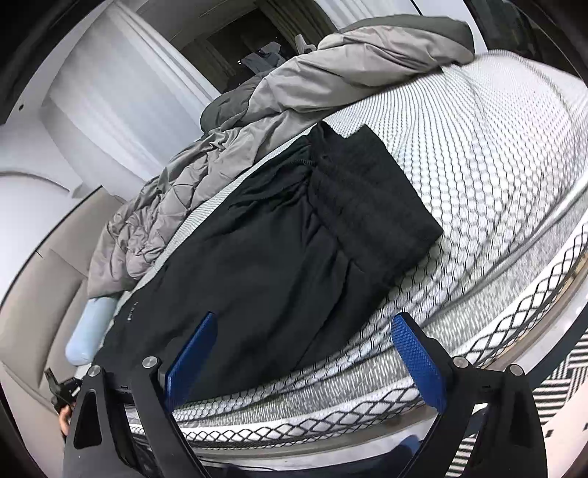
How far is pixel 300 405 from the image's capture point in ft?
0.498

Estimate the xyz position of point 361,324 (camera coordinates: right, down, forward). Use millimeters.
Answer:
(44, 51, 157)

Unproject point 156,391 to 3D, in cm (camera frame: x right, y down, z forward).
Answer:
(-4.9, 4.6, 5.4)

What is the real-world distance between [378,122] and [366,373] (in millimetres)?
358

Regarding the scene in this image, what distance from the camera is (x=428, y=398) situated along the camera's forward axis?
0.205ft

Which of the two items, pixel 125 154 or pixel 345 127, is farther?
pixel 125 154

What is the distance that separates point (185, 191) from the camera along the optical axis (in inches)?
29.85

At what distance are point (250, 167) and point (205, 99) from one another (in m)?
1.595

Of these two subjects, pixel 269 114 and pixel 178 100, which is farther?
pixel 178 100

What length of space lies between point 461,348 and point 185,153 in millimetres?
987

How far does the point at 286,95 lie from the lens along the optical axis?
50.6cm

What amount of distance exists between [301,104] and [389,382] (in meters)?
0.620

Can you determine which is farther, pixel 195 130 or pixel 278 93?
pixel 195 130

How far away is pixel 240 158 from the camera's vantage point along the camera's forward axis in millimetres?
640

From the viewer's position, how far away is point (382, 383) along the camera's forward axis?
0.132 meters

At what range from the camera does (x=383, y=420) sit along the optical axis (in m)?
0.117

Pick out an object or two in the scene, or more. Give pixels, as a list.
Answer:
- pants (279, 250)

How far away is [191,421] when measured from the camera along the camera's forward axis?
18.9 cm
